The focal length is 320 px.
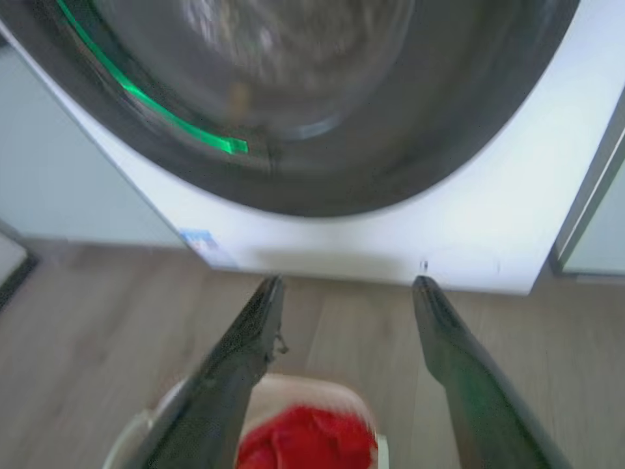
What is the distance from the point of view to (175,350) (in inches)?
24.86

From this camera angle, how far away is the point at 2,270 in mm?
883

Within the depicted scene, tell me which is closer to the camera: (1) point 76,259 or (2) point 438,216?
(2) point 438,216

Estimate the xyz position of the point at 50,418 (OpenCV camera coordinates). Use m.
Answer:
(-0.490, 0.345, 0.626)

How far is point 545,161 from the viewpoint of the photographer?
0.954ft

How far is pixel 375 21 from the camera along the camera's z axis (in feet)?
0.789

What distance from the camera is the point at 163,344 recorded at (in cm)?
64.9

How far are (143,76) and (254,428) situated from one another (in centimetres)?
44.3

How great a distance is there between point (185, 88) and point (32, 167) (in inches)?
17.15

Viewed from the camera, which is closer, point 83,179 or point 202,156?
point 202,156

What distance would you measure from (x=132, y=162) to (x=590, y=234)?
0.623m

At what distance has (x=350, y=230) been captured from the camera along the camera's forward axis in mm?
468

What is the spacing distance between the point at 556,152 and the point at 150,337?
0.736 meters

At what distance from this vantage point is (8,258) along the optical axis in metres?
0.889

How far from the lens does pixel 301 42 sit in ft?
0.933

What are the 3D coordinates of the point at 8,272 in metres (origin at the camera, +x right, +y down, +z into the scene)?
(-0.803, 0.101, 0.895)

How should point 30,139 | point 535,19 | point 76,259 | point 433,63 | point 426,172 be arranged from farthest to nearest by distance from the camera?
point 76,259, point 30,139, point 426,172, point 433,63, point 535,19

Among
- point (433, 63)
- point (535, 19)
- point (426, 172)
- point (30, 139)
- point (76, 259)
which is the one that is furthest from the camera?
point (76, 259)

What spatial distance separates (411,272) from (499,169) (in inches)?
9.51

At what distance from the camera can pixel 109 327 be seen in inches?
28.55

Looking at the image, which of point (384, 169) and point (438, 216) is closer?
point (384, 169)

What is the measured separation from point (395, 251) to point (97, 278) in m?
0.764

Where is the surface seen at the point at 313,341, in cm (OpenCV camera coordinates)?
(0.2, 18.3, 55.5)
